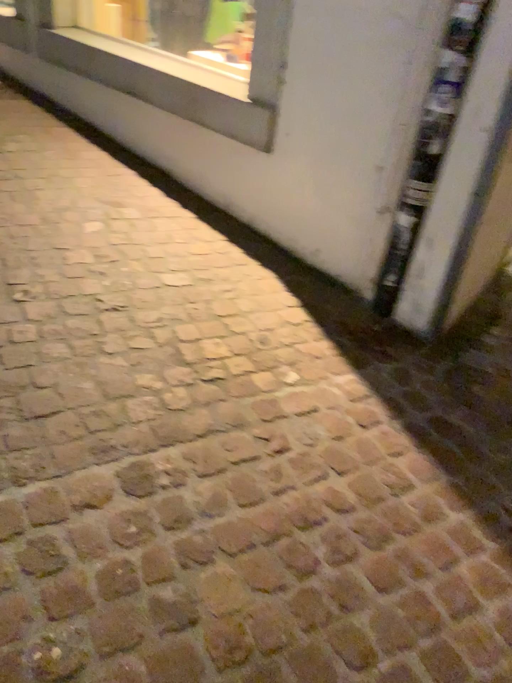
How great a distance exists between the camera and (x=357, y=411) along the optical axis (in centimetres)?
185

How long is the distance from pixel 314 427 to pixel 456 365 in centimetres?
76

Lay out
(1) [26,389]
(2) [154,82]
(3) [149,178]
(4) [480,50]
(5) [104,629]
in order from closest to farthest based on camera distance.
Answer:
(5) [104,629] → (1) [26,389] → (4) [480,50] → (2) [154,82] → (3) [149,178]

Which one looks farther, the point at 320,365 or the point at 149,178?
the point at 149,178

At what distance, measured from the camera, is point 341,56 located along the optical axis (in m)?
2.08

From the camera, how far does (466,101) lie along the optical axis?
1833 mm

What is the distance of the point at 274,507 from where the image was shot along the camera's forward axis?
1471 mm

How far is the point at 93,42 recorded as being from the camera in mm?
3219

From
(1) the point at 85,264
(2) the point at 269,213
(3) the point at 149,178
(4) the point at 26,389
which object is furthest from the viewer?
(3) the point at 149,178

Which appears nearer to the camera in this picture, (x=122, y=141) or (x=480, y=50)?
(x=480, y=50)

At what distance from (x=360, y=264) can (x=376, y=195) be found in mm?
297

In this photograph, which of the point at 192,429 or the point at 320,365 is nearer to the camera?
the point at 192,429

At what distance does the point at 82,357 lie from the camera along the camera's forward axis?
70.3 inches

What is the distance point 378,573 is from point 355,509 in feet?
0.60

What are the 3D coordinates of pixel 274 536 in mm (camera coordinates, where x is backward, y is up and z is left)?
(-1399, -501, -49)

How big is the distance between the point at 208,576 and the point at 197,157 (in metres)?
2.06

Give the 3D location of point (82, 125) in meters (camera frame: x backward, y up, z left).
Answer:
(-3.32, 1.23, 1.01)

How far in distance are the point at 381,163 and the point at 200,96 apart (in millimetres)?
1003

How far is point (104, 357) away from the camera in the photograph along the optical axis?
1.81m

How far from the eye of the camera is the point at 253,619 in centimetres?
123

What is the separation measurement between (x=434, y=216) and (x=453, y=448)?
83 centimetres

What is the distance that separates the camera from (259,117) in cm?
241

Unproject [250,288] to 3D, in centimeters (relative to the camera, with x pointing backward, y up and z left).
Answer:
(-234, 19, 2)
